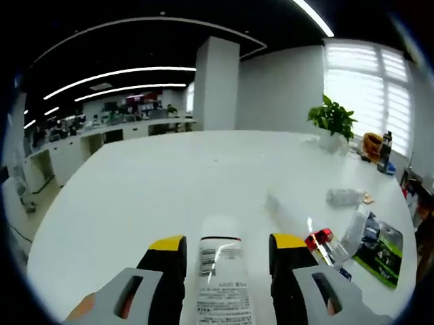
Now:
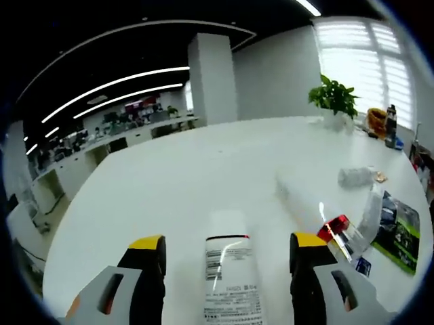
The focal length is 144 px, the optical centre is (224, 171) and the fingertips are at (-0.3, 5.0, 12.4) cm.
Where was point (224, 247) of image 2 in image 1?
[219, 247]
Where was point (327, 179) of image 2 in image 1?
[315, 198]
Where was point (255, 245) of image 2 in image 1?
[245, 249]
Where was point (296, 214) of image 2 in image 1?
[283, 226]
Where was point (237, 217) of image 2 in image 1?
[229, 223]
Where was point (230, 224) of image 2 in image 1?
[223, 227]
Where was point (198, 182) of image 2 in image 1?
[193, 185]
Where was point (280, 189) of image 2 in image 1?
[270, 201]
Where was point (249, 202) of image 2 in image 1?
[240, 210]
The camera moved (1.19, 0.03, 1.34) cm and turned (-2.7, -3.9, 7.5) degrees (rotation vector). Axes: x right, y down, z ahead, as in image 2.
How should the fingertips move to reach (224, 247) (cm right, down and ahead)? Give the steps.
In image 1: (219, 247)
Lens distortion: small
With the camera's turn undone = (219, 247) rotated by (2.7, 3.9, -7.5) degrees = (238, 238)
Parallax in x = 238 - 224 = 14 px
Pixels from centre = 238 - 224 = 14 px
Depth = (focal length * move right - pixels from centre * move ahead) / parallax = (144 * 1.19 - 14 * 1.34) / 14 = (171.36 - 18.76) / 14 = 152.6 / 14 = 10.9 cm
Right of the camera ~ 0.1 cm
Down from the camera ~ 6.4 cm
From the fingertips = (right, down, depth) - fingertips = (0.1, 6.4, 10.9) - (-0.3, 5.0, 12.4) = (0.4, 1.4, -1.5) cm
Between the fingers? maybe
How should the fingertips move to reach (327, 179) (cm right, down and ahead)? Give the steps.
In image 1: (315, 198)
Lens distortion: too large to triangulate
Estimated depth ~ 22.4 cm
Right of the camera ~ 19.7 cm
Down from the camera ~ 1.6 cm
From the fingertips = (right, down, depth) - fingertips = (19.7, 1.6, 22.4) - (-0.3, 5.0, 12.4) = (20.0, -3.4, 10.0) cm
Between the fingers? no
